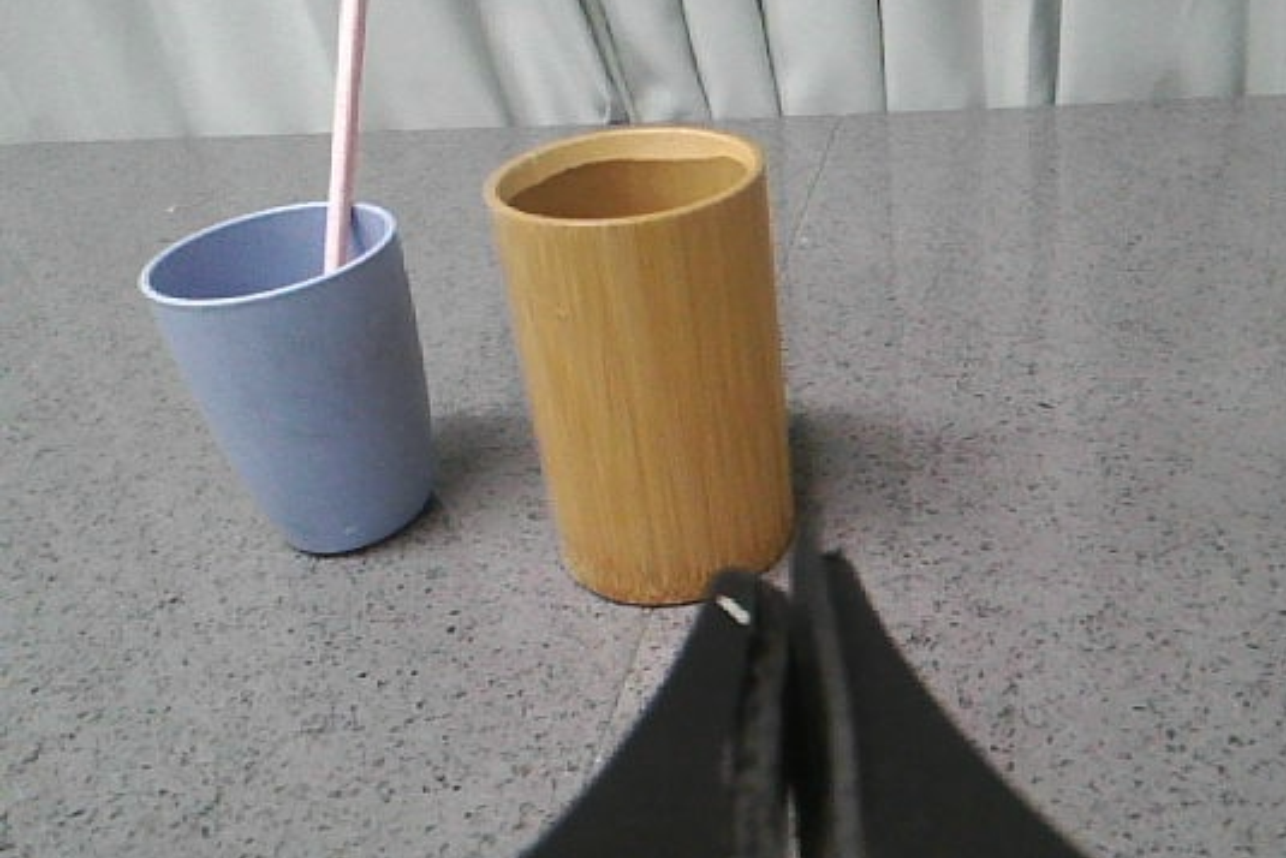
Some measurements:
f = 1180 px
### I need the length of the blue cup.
I'd say 12.1 cm.

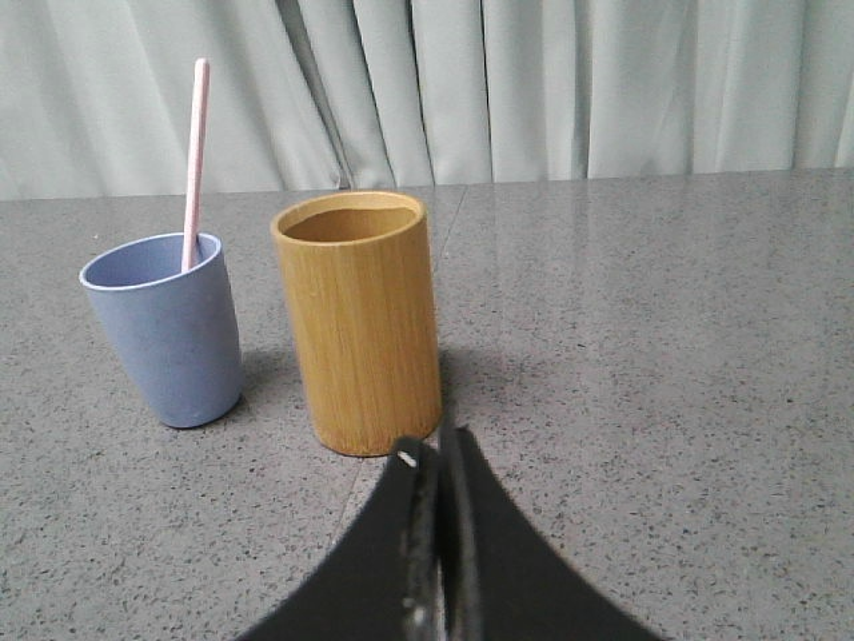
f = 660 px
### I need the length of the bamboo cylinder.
I'd say 15.2 cm.

